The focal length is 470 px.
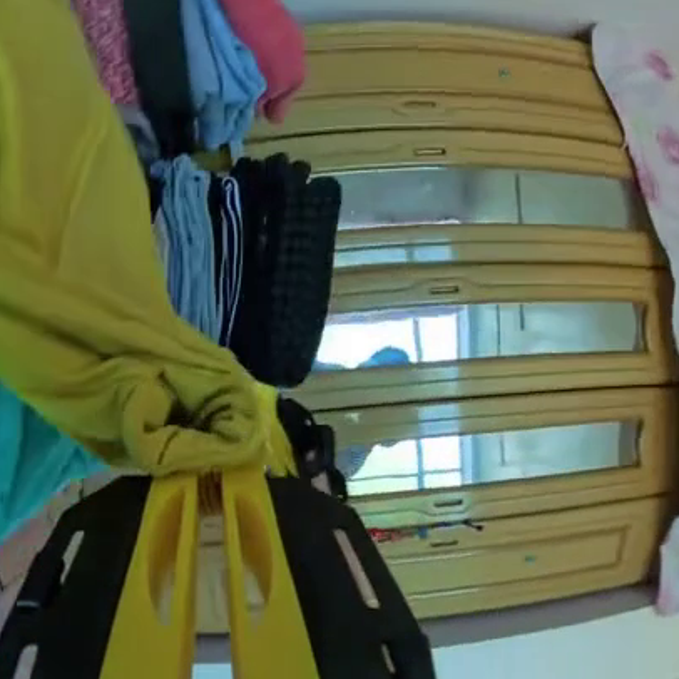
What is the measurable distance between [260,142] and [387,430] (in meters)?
1.285

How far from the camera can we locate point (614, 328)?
2.118 m

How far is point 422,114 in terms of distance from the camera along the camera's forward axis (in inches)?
73.16

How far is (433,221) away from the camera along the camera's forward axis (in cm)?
202.4

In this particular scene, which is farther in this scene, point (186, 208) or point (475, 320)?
point (475, 320)

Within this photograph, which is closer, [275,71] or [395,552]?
[275,71]

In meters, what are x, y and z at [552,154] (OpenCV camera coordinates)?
(0.949, -0.834, 1.977)

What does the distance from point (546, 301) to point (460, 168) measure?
0.674 meters

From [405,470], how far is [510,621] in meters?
1.004

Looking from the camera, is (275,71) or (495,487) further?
(495,487)

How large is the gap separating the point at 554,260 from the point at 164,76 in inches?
67.56

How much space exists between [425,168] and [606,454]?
1.515m

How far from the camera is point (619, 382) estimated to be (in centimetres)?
208.9

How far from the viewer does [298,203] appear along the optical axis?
1179 millimetres

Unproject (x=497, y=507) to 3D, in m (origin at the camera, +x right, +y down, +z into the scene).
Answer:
(0.782, 0.741, 2.116)

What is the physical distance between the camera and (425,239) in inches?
78.78

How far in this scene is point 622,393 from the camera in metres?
2.088

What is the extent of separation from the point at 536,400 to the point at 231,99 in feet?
5.613

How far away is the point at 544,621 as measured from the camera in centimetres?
203.8

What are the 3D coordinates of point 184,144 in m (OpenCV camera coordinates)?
(-0.386, -0.554, 1.223)

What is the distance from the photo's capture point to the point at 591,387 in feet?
6.884
